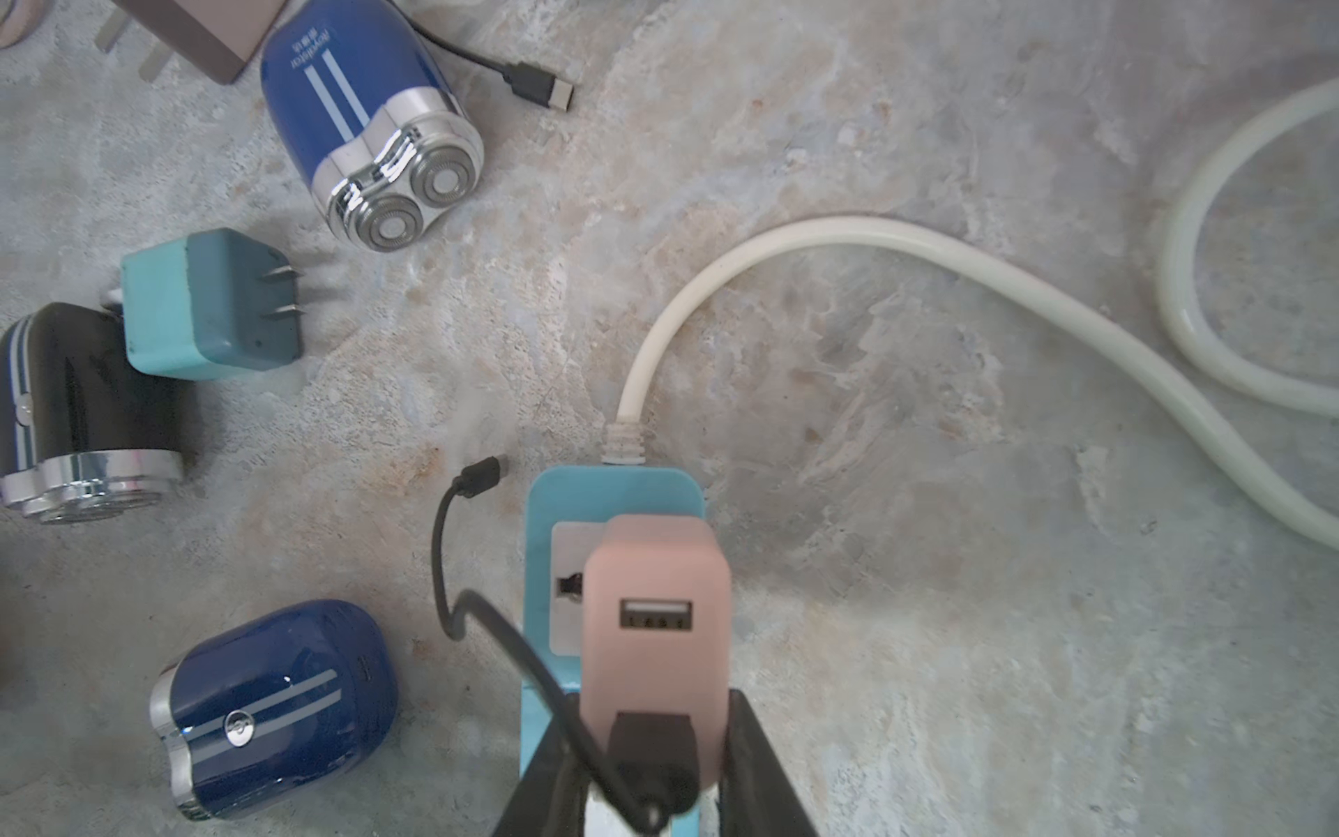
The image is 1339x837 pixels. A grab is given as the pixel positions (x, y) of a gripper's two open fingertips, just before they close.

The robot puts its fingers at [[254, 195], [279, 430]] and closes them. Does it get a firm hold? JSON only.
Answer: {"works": true}

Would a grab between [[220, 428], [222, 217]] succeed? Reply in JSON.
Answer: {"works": true}

